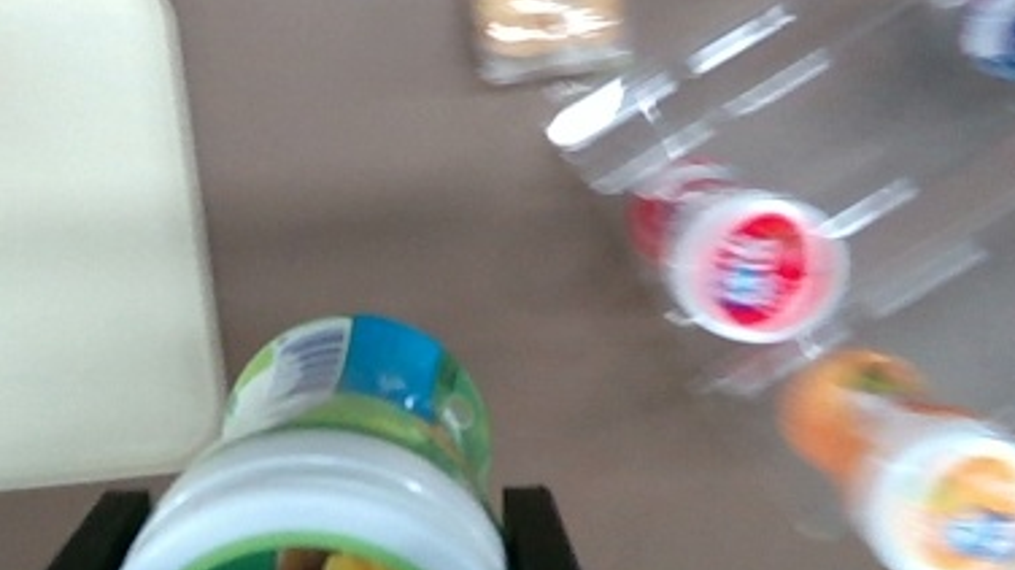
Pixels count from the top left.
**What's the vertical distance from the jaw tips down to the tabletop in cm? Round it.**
approximately 38 cm

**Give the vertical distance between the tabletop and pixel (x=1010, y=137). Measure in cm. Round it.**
approximately 0 cm

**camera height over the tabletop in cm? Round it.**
approximately 53 cm

